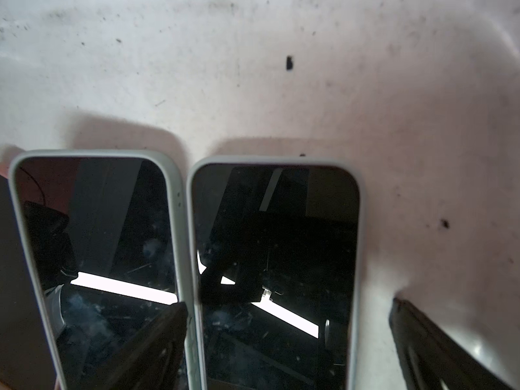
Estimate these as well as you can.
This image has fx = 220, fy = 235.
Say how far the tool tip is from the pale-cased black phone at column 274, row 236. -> About 0.033 m.
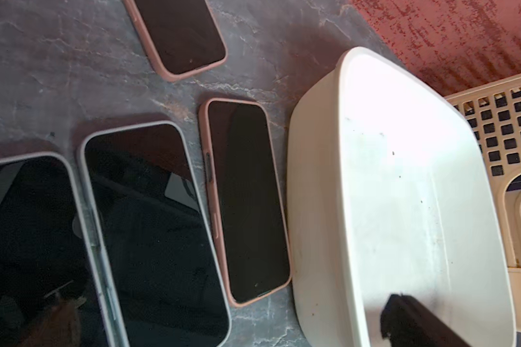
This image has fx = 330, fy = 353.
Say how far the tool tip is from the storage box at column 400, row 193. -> About 0.419 m.
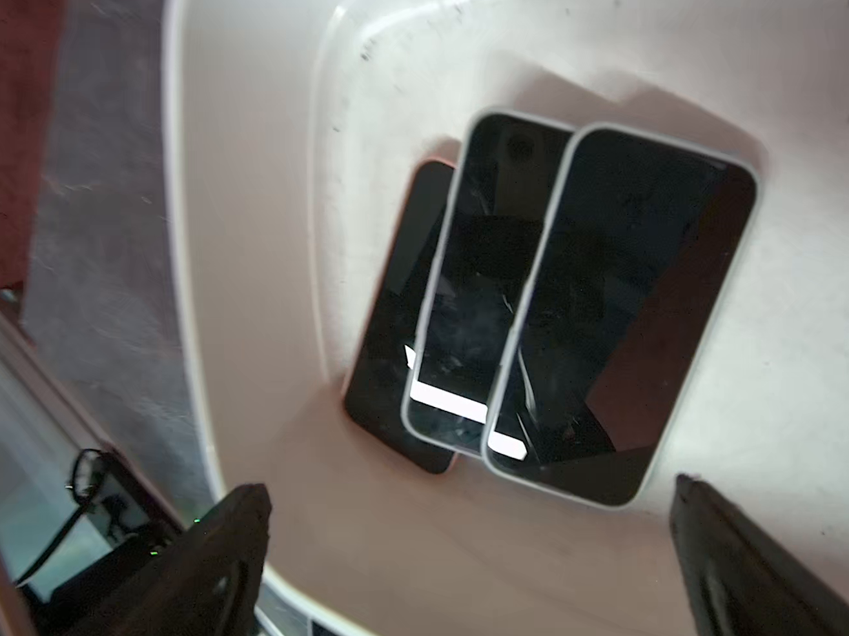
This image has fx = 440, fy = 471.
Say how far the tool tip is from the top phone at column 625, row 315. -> About 0.116 m.
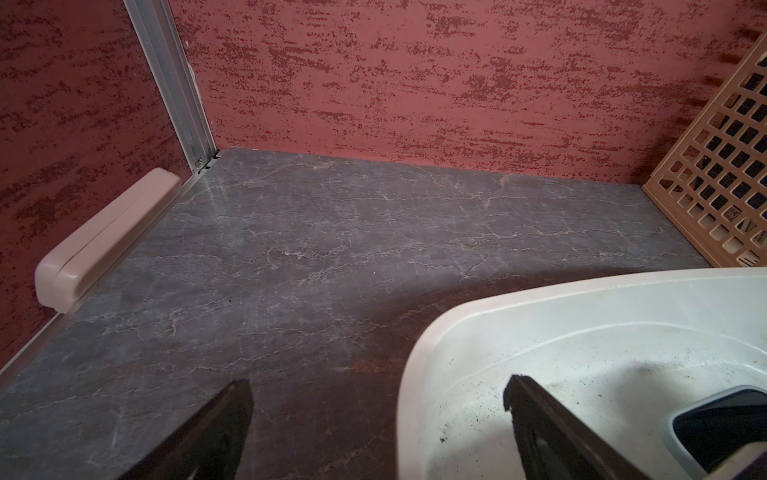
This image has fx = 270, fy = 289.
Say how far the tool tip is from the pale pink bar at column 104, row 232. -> About 0.305 m.
